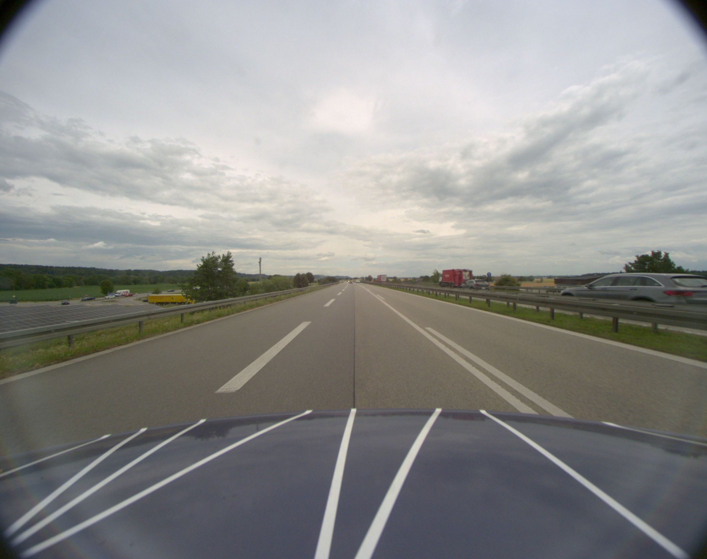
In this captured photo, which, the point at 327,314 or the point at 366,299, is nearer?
the point at 327,314

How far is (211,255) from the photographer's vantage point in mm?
26063

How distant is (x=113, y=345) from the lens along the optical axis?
6.73m

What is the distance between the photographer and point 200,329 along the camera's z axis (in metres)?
9.26

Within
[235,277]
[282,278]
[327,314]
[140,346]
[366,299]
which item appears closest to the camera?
[140,346]

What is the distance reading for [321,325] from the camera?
9.50m

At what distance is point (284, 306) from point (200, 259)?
12.7 m

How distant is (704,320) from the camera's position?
5.35 metres

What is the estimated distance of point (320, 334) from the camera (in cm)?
781

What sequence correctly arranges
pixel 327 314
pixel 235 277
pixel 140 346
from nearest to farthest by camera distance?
pixel 140 346
pixel 327 314
pixel 235 277

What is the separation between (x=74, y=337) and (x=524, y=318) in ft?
44.2

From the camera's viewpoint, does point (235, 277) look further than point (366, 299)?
Yes

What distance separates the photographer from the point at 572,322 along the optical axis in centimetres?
839

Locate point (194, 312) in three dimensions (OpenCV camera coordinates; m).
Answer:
(-6.65, 1.39, 10.47)

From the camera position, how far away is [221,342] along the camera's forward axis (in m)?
7.19

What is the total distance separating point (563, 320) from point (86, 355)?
1426cm

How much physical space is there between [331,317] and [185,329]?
5564 mm

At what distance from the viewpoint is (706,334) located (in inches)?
170

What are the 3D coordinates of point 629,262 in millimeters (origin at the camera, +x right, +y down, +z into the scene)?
(48949, -2977, 44402)

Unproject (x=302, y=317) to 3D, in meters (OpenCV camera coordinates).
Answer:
(-2.36, 1.79, 11.68)

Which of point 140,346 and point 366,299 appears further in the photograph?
point 366,299

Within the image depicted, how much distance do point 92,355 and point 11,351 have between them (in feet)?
4.20

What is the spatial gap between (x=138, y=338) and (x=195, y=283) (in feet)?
60.2
